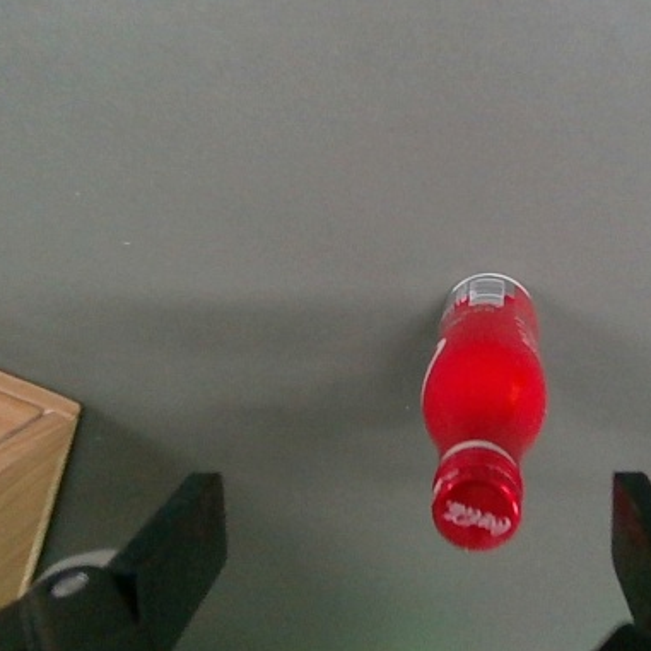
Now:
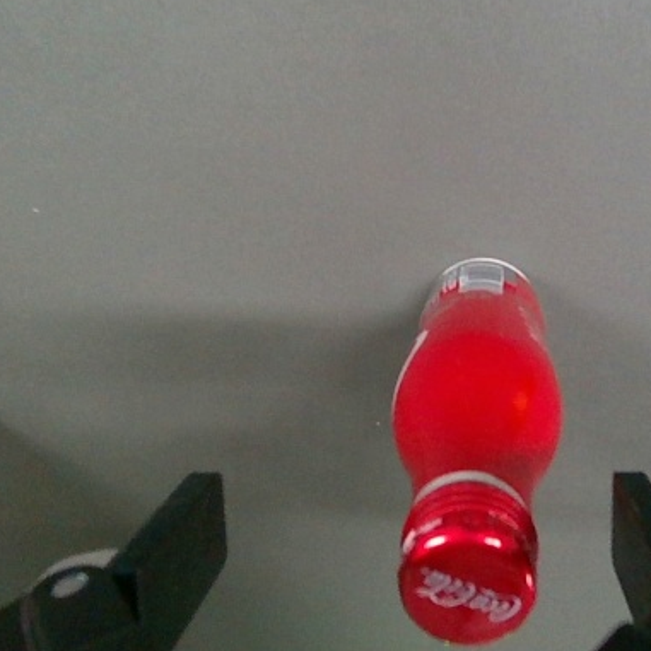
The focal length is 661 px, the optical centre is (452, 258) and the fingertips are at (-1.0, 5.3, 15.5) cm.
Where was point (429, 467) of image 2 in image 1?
[449, 438]
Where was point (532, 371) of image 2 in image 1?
[523, 368]
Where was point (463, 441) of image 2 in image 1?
[473, 420]
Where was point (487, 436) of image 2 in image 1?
[490, 416]
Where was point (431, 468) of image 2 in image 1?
[451, 439]
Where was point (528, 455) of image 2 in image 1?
[519, 430]
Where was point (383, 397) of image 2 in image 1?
[412, 388]
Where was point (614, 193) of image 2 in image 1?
[594, 217]
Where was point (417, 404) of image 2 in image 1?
[439, 393]
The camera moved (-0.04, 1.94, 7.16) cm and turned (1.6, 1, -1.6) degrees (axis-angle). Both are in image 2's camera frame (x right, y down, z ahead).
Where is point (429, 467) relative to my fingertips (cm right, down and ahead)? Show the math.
Match in image 1: (449, 438)
Lens distortion: small
Without the rotation = (449, 438) rotated by (-1.6, -1, 1.6) degrees = (432, 458)
Shift in y = 458 - 467 = -9 px, too small to triangulate
Depth by eye ≈ 15.8 cm
Right of the camera = (x - centre x) × depth / focal length = (429 - 452) × 15.8 / 661 = -0.5 cm
Down from the camera = (y - centre y) × depth / focal length = (467 - 258) × 15.8 / 661 = 5.0 cm
From the fingertips = (right, down, depth) - fingertips = (-0.5, 5.0, 15.8) - (-1.0, 5.3, 15.5) = (0.5, -0.3, 0.3) cm
Would the fingertips close on that exact spot? yes
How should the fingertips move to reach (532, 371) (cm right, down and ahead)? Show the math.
Match in image 1: (523, 368)
Lens distortion: small
Without the rotation = (523, 368) rotated by (-1.6, -1, 1.6) degrees = (508, 389)
Shift in x = 508 - 532 = -24 px
Pixels from centre = 508 - 452 = 56 px
Depth = (focal length × move right - pixels from centre × move ahead) / shift = (661 × (-0.04) - 56 × 7.16) / (-24) = (-26.44 - 400.96) / (-24) = -427.4 / (-24) = 17.8 cm
Right of the camera = (x - centre x) × depth / focal length = (532 - 452) × 17.8 / 661 = 2.2 cm
Down from the camera = (y - centre y) × depth / focal length = (371 - 258) × 17.8 / 661 = 3.0 cm
From the fingertips = (right, down, depth) - fingertips = (2.2, 3.0, 17.8) - (-1.0, 5.3, 15.5) = (3.2, -2.3, 2.3) cm
Would the fingertips close on that exact spot? no
